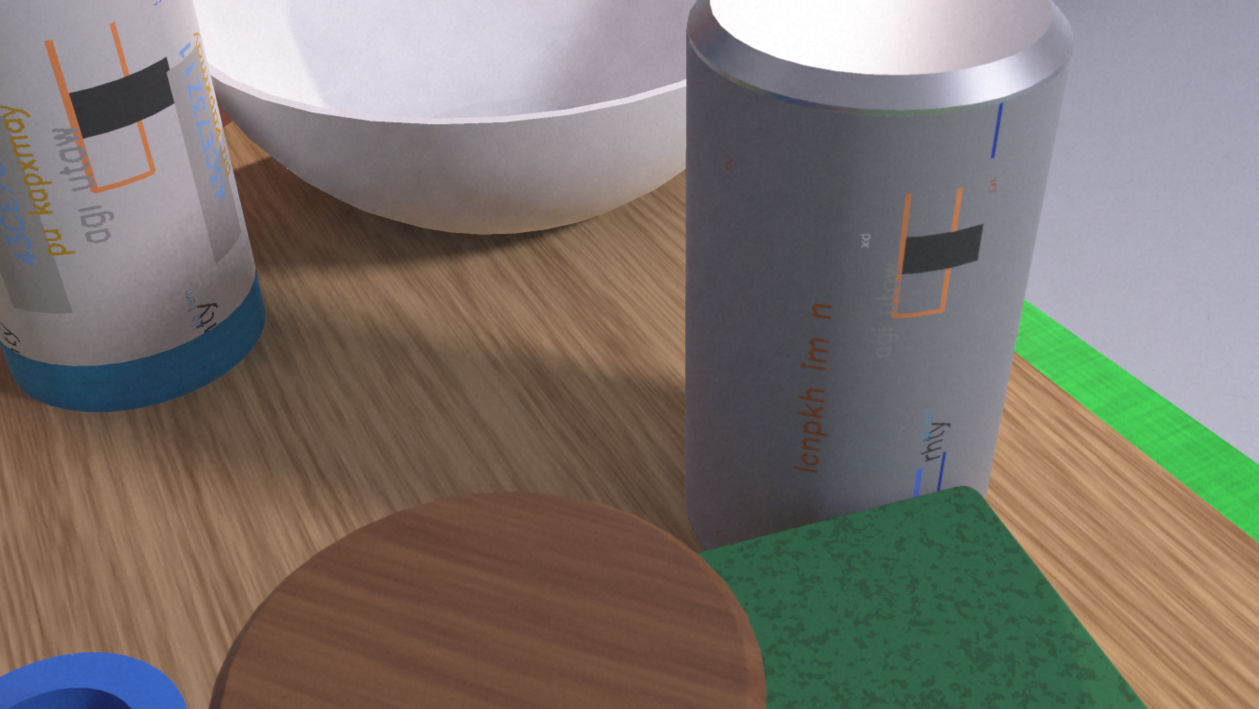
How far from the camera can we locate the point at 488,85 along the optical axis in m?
0.466

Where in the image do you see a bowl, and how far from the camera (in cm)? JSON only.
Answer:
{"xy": [459, 81], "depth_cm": 46.6}

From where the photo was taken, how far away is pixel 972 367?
0.241 meters

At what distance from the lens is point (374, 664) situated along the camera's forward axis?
141 millimetres

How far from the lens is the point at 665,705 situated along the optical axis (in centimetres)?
13.6

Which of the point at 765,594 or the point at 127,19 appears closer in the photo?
the point at 765,594

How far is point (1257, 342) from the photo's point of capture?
57.07 inches

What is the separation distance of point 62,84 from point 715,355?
154mm

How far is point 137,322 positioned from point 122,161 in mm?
43

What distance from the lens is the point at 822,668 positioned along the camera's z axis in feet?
0.725

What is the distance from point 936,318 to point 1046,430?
4.23 inches

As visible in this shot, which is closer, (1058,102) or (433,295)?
(1058,102)

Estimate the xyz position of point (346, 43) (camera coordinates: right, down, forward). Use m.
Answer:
(-0.097, -0.107, 0.452)

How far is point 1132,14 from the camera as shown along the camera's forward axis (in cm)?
214.9

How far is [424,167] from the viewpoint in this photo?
0.335 m

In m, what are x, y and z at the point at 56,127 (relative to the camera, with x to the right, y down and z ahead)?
(-0.126, -0.050, 0.289)

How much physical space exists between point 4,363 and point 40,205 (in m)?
0.074

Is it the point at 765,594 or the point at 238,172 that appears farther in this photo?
the point at 238,172
